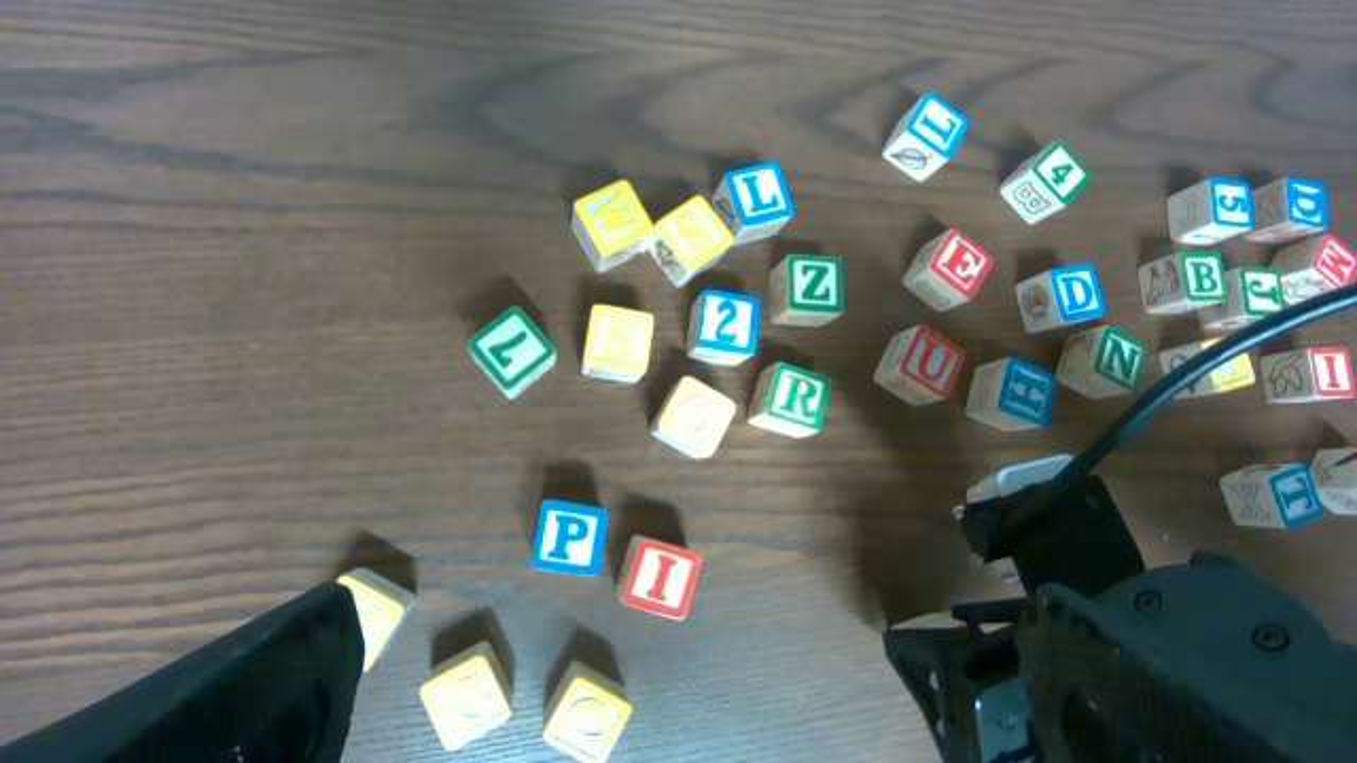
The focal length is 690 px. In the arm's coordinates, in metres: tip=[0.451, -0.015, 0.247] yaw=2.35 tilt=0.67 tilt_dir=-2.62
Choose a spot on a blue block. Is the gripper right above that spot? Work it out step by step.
Blue block: at (573, 522)
Going straight down, the gripper lands at: (577, 548)
Gap right in the picture ≈ -0.002 m
Gap up in the picture ≈ 0.012 m
Picture right, in the arm's axes = (cos(yaw), sin(yaw)) = (cos(2.35), sin(2.35)) = (-0.703, 0.711)
Picture up, in the arm's axes = (-sin(yaw), cos(yaw)) = (-0.711, -0.703)
Move = gap right × picture right + gap up × picture up = -0.002 × (-0.703, 0.711) + 0.012 × (-0.711, -0.703) = (-0.007, -0.010) m
Goal = tip + move = (0.451, -0.015) + (-0.007, -0.010) = (0.444, -0.025) m
Length of the move = √((-0.007)² + (-0.010)²) = 0.012 m
Lined up (within 0.02 m)? 0.012 < 0.02, so yes
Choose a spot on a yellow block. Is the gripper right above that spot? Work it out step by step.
Yellow block: at (463, 696)
Going straight down, the gripper lands at: (577, 548)
Gap right in the picture ≈ -0.046 m
Gap up in the picture ≈ -0.062 m
Picture right, in the arm's axes = (cos(yaw), sin(yaw)) = (cos(2.35), sin(2.35)) = (-0.703, 0.711)
Picture up, in the arm's axes = (-sin(yaw), cos(yaw)) = (-0.711, -0.703)
Move = gap right × picture right + gap up × picture up = -0.046 × (-0.703, 0.711) + (-0.062) × (-0.711, -0.703) = (0.076, 0.011) m
Goal = tip + move = (0.451, -0.015) + (0.076, 0.011) = (0.527, -0.004) m
Length of the move = √(0.076² + 0.011²) = 0.077 m
Lined up (within 0.02 m)? 0.077 ≥ 0.02, so no
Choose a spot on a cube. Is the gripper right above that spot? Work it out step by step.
Cube: at (808, 274)
Going straight down, the gripper lands at: (577, 548)
Gap right in the picture ≈ 0.111 m
Gap up in the picture ≈ 0.138 m
Picture right, in the arm's axes = (cos(yaw), sin(yaw)) = (cos(2.35), sin(2.35)) = (-0.703, 0.711)
Picture up, in the arm's axes = (-sin(yaw), cos(yaw)) = (-0.711, -0.703)
Move = gap right × picture right + gap up × picture up = 0.111 × (-0.703, 0.711) + 0.138 × (-0.711, -0.703) = (-0.176, -0.018) m
Goal = tip + move = (0.451, -0.015) + (-0.176, -0.018) = (0.275, -0.033) m
Length of the move = √((-0.176)² + (-0.018)²) = 0.177 m
Lined up (within 0.02 m)? 0.177 ≥ 0.02, so no
